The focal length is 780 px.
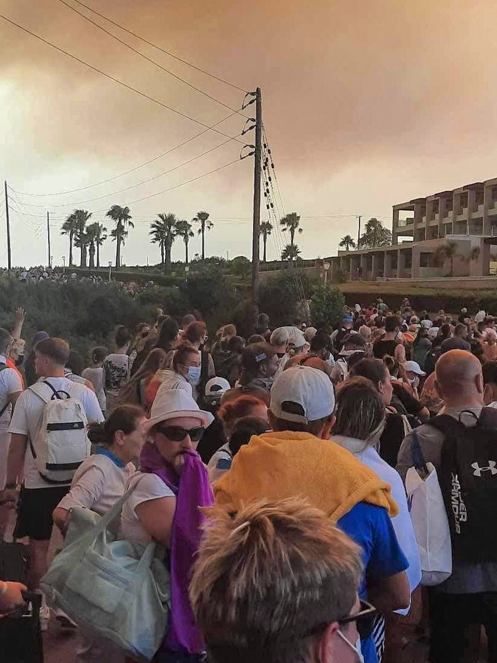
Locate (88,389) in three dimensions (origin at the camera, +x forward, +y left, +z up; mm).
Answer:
(5901, 1234, -448)

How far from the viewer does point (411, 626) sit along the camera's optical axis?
202 inches

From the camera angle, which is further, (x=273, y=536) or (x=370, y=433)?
(x=370, y=433)

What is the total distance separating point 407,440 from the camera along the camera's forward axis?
3.60 metres

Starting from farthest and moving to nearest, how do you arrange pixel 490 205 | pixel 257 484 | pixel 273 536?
pixel 490 205 > pixel 257 484 > pixel 273 536

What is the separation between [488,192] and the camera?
69.3m

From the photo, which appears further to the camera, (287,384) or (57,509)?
(57,509)

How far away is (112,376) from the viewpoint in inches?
370

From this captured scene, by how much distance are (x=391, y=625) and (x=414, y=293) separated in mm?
46041

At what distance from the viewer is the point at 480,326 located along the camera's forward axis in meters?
17.2

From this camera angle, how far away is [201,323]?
29.8ft

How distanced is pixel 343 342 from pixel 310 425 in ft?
31.0

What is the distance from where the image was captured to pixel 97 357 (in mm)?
9769

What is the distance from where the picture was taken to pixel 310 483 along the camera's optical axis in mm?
2637

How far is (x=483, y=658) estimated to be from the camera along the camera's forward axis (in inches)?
208

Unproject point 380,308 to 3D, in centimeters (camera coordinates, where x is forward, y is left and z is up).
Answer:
(2461, -410, 71)

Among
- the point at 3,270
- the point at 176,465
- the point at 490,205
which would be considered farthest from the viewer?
the point at 490,205

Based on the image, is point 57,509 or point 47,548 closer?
point 57,509

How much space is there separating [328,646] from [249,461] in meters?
1.38

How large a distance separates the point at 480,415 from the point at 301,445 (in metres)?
1.19

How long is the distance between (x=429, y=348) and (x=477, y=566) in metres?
9.99

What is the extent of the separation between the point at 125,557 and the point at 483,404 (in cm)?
240

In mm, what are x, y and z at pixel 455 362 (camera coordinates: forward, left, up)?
(3703, -965, -142)
